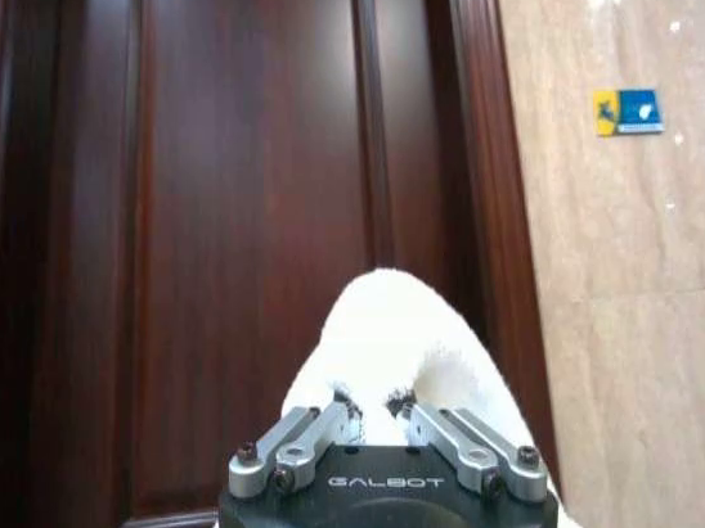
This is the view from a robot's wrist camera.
Prompt: Depth ordering question: the point at <633, 432> in front of the towel at pixel <391, 346> relative to the camera?
Response: Nope

Prompt: How far from the camera would you say the point at <178, 189> is?
Response: 74 centimetres

Prompt: What depth does the camera see the point at <593, 122> at?
Response: 72 centimetres

Prompt: Quick one: depth of the point at <36, 519>?
Response: 61 centimetres

Prompt: What margin of depth does the point at <85, 157> have over the point at <614, 524>?
Response: 13 centimetres

Prompt: What's the distance to the point at <156, 348> from the camera position?
Response: 70 centimetres

Prompt: Now find how far the point at <178, 189> is from the towel at pixel <391, 346>.
Response: 64 centimetres

